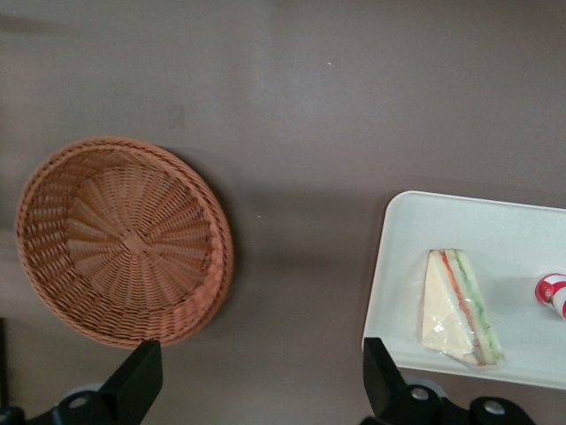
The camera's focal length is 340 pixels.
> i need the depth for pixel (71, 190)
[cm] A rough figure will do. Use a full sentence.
In this image, the depth of pixel (71, 190) is roughly 48 centimeters.
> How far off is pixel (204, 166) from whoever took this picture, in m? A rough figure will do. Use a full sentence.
Seen from the camera, pixel (204, 166) lies at a depth of 0.48 meters.
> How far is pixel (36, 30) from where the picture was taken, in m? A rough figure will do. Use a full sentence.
Pixel (36, 30) appears at a camera distance of 0.46 meters.
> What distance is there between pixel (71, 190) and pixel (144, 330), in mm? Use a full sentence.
The actual distance between pixel (71, 190) and pixel (144, 330) is close to 223 millimeters.
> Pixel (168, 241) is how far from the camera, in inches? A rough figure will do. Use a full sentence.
From where the picture was taken, pixel (168, 241) is about 19 inches away.
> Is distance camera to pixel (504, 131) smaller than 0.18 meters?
no
